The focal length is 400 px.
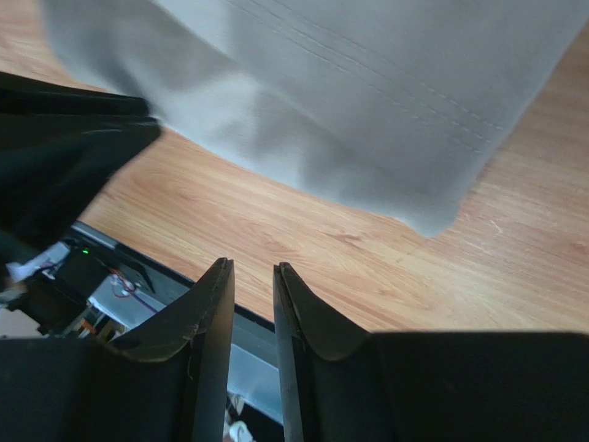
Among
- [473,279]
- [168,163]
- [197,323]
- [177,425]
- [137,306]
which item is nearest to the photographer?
[177,425]

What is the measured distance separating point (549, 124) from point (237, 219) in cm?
20.0

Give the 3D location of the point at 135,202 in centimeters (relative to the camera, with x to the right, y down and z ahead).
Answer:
(-15.3, -1.7, 36.6)

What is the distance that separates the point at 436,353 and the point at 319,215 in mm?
204

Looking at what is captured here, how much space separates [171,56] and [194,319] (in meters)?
0.118

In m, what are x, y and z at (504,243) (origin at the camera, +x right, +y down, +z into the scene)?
(0.093, 0.010, 0.188)

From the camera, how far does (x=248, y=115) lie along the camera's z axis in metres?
0.157

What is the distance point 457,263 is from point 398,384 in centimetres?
19.6

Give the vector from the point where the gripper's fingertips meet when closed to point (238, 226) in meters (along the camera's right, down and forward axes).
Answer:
(-0.027, -0.013, 0.150)

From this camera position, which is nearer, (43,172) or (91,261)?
(43,172)

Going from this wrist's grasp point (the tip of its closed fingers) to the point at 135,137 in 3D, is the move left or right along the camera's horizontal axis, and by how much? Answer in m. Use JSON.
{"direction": "left", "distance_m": 0.055}

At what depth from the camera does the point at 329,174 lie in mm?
153

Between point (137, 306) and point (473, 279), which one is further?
point (137, 306)

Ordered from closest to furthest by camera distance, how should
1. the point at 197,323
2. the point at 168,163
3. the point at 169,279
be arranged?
the point at 197,323 → the point at 168,163 → the point at 169,279

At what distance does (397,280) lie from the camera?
25.2 cm

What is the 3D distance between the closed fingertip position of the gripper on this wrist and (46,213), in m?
0.095

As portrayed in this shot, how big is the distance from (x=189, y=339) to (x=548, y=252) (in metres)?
0.167

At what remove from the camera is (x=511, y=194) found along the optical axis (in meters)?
0.167

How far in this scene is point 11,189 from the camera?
14.1cm

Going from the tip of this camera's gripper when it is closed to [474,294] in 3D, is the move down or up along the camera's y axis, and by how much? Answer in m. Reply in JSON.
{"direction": "down", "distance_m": 0.023}

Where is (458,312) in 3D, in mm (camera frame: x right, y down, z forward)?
(97, 54, 246)

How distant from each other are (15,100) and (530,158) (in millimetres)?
192

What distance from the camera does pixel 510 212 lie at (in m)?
0.173

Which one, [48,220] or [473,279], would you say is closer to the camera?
[48,220]

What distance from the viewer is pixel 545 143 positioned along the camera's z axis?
144 millimetres

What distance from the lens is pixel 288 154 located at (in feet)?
0.518

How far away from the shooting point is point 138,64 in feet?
0.537
